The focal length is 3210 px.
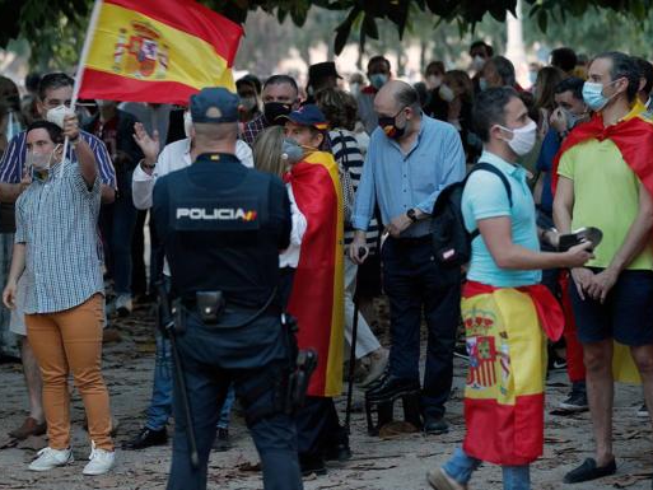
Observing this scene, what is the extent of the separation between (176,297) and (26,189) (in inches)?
183

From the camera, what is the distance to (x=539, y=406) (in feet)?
45.5

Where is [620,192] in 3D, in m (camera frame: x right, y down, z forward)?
(1.43, -0.25, 15.61)

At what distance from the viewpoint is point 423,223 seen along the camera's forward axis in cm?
1846

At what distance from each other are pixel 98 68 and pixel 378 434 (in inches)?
131

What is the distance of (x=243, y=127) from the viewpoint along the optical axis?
20.8 metres

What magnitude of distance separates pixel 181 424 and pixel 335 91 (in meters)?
7.86

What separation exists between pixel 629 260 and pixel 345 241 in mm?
5635

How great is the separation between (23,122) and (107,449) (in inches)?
425

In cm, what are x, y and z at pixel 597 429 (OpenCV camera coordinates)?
(136, 92, 1609)

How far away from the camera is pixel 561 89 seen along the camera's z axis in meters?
19.9

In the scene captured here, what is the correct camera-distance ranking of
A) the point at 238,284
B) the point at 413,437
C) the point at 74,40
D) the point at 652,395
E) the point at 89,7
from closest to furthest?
the point at 238,284 → the point at 652,395 → the point at 413,437 → the point at 89,7 → the point at 74,40

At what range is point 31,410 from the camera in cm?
1933

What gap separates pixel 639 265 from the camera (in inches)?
612

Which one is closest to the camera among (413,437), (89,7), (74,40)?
(413,437)

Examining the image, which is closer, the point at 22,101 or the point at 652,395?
the point at 652,395

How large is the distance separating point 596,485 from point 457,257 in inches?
89.6

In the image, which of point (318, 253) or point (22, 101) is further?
point (22, 101)

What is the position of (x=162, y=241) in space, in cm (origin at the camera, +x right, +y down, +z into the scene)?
(-69, -2, 1347)

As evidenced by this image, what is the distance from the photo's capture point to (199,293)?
13.0 meters

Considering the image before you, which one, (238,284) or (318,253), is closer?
(238,284)

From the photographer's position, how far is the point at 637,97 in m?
15.9

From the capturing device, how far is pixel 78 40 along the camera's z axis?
59.3 metres
